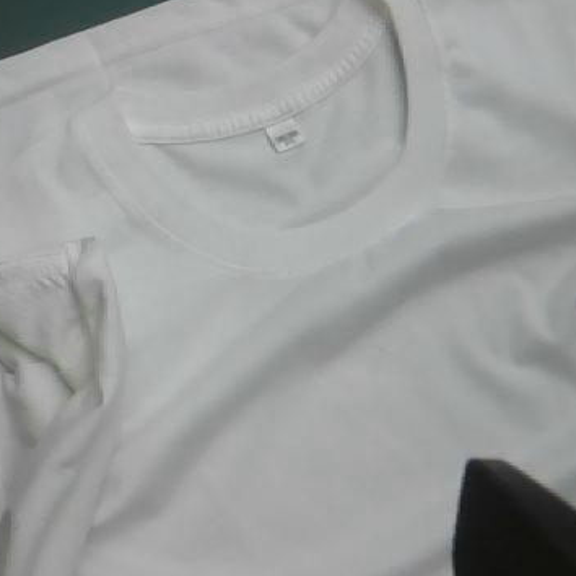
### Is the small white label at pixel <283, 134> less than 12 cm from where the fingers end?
no

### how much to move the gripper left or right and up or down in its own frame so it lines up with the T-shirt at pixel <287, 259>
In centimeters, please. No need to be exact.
right by 4 cm, then down by 4 cm

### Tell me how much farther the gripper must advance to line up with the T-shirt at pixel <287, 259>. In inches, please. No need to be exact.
approximately 10 in

